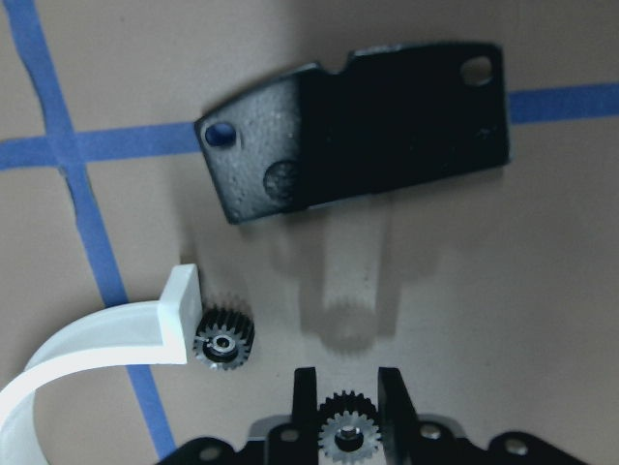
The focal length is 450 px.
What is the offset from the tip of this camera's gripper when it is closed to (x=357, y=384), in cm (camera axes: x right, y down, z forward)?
(0.6, 0.3, 2.2)

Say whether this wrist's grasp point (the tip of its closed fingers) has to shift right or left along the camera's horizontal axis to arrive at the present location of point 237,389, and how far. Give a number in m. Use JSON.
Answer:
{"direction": "left", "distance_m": 0.043}

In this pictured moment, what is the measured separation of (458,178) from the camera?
145 mm

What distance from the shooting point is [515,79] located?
13.2cm

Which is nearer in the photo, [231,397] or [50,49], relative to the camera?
[50,49]

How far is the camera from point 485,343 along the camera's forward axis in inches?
6.77

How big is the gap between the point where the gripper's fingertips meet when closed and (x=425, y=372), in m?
0.038

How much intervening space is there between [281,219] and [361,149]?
3.8 centimetres

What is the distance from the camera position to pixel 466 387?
181mm

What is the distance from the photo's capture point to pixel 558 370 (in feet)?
0.579

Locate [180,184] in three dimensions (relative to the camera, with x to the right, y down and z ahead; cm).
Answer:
(-4.4, -1.7, 14.9)

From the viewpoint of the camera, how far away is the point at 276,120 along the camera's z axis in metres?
0.130

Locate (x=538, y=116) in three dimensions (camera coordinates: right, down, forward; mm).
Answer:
(69, -36, 136)

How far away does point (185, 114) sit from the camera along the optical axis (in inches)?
5.50

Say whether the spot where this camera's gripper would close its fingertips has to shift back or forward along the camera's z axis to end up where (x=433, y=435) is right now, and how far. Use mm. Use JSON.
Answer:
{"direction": "back", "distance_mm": 49}

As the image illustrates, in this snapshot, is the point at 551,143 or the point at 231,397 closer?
the point at 551,143

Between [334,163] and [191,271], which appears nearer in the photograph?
[334,163]

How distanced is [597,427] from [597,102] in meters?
0.137

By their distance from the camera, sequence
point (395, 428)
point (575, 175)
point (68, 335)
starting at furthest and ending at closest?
1. point (68, 335)
2. point (575, 175)
3. point (395, 428)

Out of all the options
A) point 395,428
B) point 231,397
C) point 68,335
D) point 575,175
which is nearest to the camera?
point 395,428

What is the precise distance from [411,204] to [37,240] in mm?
132

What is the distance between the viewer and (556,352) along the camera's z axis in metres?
0.173

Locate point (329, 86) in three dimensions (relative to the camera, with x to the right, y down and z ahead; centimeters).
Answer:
(0.5, -4.1, 12.6)

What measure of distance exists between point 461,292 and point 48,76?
15.3 centimetres

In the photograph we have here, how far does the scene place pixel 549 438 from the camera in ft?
0.629

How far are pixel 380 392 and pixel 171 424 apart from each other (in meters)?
0.101

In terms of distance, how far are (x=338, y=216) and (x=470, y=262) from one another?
0.050 meters
